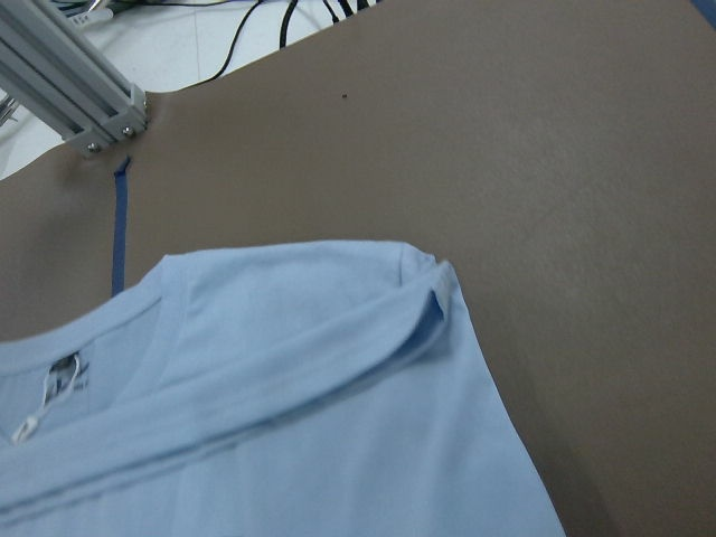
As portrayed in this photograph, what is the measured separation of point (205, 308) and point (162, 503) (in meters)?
0.111

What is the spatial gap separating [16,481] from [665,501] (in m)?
0.347

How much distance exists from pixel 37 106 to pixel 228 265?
0.646ft

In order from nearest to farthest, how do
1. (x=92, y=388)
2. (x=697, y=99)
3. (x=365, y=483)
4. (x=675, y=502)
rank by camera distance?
1. (x=675, y=502)
2. (x=365, y=483)
3. (x=697, y=99)
4. (x=92, y=388)

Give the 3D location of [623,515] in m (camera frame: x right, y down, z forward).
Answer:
(0.105, 0.099, 0.205)

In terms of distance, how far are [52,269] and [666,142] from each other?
41.1cm

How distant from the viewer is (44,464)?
30.9 cm

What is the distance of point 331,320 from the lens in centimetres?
28.6

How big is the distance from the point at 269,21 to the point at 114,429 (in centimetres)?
49.1

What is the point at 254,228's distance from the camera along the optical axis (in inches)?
13.22

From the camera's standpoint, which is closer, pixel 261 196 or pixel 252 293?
pixel 252 293

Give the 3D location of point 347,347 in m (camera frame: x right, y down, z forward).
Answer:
(-0.006, 0.043, 0.275)

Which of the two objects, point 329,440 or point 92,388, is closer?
point 329,440

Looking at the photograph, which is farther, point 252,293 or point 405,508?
point 252,293

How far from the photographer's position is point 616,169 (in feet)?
0.887

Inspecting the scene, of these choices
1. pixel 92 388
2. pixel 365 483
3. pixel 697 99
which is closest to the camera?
pixel 365 483

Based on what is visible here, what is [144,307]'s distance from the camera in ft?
1.108

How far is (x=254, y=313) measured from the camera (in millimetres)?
306

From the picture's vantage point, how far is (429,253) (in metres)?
0.286

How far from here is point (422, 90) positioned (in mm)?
341

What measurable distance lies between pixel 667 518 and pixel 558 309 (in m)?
0.095

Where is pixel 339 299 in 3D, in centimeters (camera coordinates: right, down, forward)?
(-1.1, 1.8, 29.0)

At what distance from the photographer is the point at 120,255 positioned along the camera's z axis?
1.202 ft
